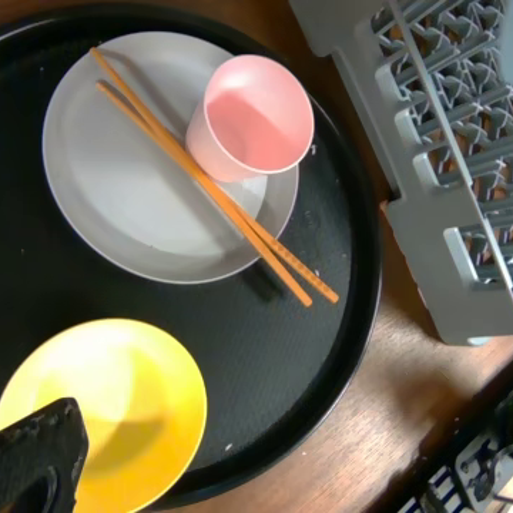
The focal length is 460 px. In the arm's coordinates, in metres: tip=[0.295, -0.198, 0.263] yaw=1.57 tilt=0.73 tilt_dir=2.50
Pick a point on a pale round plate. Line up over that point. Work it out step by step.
Pale round plate: pixel (136, 207)
Spot straight below the gripper: (137, 341)
Offset right in the picture ≈ -0.002 m
Offset up in the picture ≈ 0.095 m
Picture right, in the arm's axes = (cos(yaw), sin(yaw)) = (cos(1.57), sin(1.57)) = (0.001, 1.000)
Picture up, in the arm's axes = (-sin(yaw), cos(yaw)) = (-1.000, 0.001)
Move = offset right × picture right + offset up × picture up = -0.002 × (0.001, 1.000) + 0.095 × (-1.000, 0.001) = (-0.095, -0.002) m
New position = tip + move = (0.295, -0.198) + (-0.095, -0.002) = (0.200, -0.200) m
Distance to move = √((-0.095)² + (-0.002)²) = 0.095 m
Lined up before the move (within 0.02 m)? 0.095 ≥ 0.02, so no
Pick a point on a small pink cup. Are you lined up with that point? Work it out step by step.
Small pink cup: pixel (250, 133)
Spot straight below the gripper: (137, 341)
Offset right in the picture ≈ 0.070 m
Offset up in the picture ≈ 0.153 m
Picture right, in the arm's axes = (cos(yaw), sin(yaw)) = (cos(1.57), sin(1.57)) = (0.001, 1.000)
Picture up, in the arm's axes = (-sin(yaw), cos(yaw)) = (-1.000, 0.001)
Move = offset right × picture right + offset up × picture up = 0.070 × (0.001, 1.000) + 0.153 × (-1.000, 0.001) = (-0.153, 0.070) m
New position = tip + move = (0.295, -0.198) + (-0.153, 0.070) = (0.142, -0.128) m
Distance to move = √((-0.153)² + 0.070²) = 0.168 m
Lined up (within 0.02 m)? 0.168 ≥ 0.02, so no
